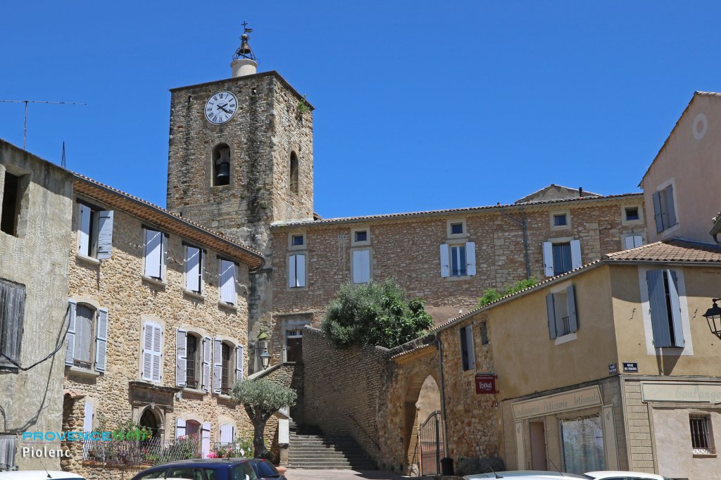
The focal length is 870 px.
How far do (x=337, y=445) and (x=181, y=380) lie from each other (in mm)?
6081

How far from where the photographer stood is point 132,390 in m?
21.7

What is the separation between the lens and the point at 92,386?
67.0 ft

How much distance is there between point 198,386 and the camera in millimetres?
24250

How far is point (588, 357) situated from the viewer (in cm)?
1770

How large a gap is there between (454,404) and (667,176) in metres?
8.04

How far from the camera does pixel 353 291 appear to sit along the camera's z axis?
99.7 feet

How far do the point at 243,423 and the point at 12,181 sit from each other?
1162 centimetres

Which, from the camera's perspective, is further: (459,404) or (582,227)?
(582,227)

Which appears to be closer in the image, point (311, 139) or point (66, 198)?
point (66, 198)

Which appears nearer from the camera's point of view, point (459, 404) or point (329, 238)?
point (459, 404)

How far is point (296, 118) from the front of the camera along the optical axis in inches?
1652

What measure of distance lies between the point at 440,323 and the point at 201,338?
40.6ft

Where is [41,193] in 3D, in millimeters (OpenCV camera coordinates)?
(-6567, -963, 17828)

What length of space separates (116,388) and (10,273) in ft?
18.0

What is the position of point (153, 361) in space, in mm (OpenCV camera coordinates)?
(-5405, 3177, 22672)

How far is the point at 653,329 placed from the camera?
17.2 meters

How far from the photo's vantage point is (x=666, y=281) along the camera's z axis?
1752 centimetres

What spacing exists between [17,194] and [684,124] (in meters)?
15.5

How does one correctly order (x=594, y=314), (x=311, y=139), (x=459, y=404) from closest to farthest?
(x=594, y=314)
(x=459, y=404)
(x=311, y=139)

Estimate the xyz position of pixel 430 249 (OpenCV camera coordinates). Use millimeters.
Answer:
(2879, 391, 35625)

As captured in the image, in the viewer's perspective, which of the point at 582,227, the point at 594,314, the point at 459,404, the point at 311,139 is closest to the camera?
the point at 594,314

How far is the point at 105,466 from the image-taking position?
19328 mm
